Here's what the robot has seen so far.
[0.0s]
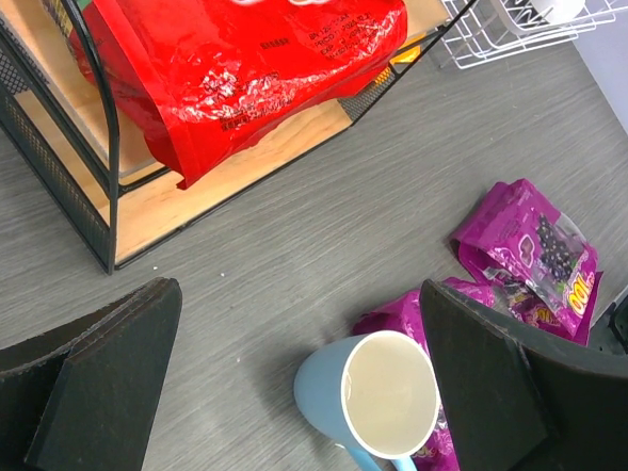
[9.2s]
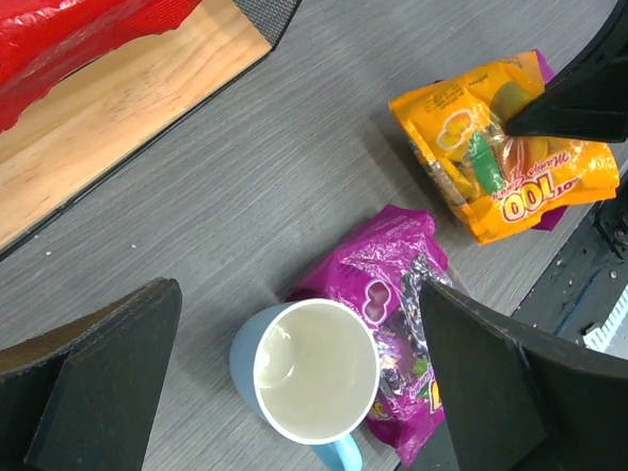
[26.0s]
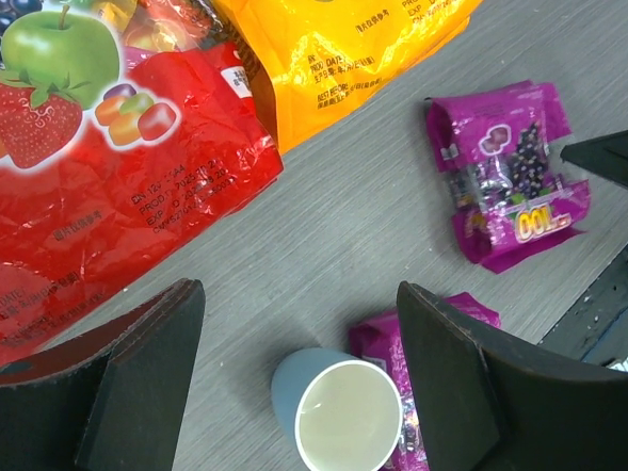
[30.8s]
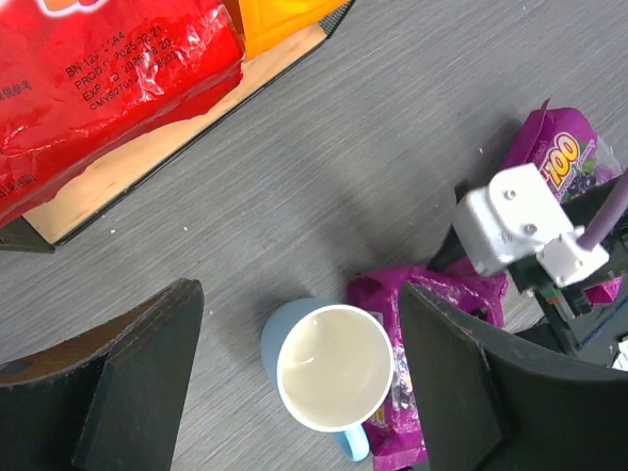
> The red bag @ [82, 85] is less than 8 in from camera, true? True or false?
true
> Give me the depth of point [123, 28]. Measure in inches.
approximately 5 in
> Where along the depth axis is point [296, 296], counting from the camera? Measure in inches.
approximately 15 in
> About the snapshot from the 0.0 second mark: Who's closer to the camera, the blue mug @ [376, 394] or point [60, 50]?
point [60, 50]
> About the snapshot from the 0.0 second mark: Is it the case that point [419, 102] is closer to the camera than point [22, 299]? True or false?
false
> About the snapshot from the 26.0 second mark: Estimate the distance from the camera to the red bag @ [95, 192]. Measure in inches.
approximately 5 in
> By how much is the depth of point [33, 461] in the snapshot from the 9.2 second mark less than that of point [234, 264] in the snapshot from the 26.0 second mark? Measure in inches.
12 in
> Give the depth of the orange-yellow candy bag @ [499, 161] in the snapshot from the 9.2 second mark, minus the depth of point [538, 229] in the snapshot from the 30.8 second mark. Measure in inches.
6 in
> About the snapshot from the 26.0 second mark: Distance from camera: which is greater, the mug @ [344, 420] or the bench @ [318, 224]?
the bench
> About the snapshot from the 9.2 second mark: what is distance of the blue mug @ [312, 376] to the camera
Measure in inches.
approximately 12 in
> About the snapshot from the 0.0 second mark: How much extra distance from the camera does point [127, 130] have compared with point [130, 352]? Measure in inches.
approximately 3 in
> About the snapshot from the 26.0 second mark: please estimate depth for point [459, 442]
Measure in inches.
approximately 4 in
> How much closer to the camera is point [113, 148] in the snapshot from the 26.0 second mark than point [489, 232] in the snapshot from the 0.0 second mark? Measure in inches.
13 in
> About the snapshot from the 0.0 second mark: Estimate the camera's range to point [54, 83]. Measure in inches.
approximately 7 in
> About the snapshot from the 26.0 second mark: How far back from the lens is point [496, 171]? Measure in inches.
approximately 16 in
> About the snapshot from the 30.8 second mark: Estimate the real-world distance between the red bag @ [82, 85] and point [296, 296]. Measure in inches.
approximately 11 in
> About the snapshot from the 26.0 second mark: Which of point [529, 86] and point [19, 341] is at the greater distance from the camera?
point [529, 86]
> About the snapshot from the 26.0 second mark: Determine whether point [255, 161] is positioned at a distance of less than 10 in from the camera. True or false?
true
